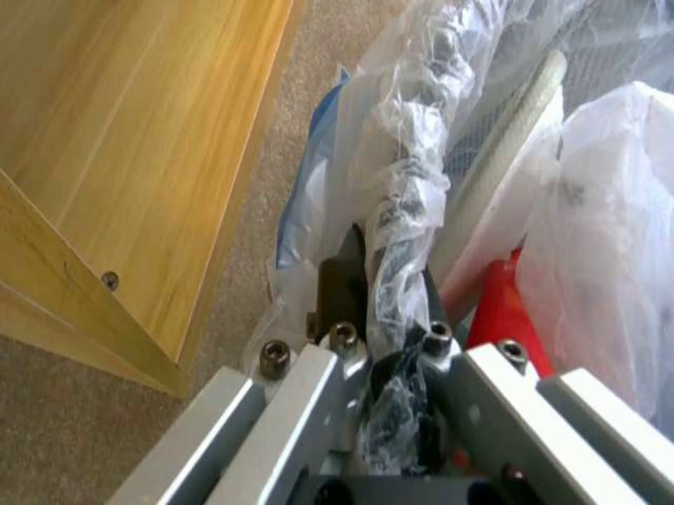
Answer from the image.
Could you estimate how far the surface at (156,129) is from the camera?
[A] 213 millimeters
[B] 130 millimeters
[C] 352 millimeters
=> [C] 352 millimeters
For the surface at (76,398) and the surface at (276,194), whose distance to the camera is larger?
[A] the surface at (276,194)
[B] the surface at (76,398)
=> [A] the surface at (276,194)
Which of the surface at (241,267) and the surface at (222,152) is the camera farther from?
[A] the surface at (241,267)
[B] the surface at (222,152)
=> [A] the surface at (241,267)
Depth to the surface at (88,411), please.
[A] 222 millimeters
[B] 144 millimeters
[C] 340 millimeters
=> [C] 340 millimeters
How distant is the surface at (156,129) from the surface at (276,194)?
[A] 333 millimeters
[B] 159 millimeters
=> [B] 159 millimeters
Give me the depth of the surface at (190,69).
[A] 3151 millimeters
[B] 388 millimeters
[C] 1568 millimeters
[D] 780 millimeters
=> [B] 388 millimeters
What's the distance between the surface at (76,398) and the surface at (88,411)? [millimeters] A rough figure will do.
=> 15 millimeters
